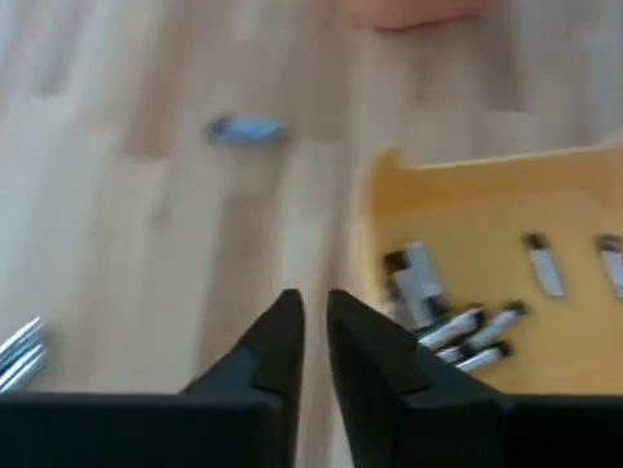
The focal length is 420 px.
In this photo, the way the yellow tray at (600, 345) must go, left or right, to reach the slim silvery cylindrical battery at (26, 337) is left.
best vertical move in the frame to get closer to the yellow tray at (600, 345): down
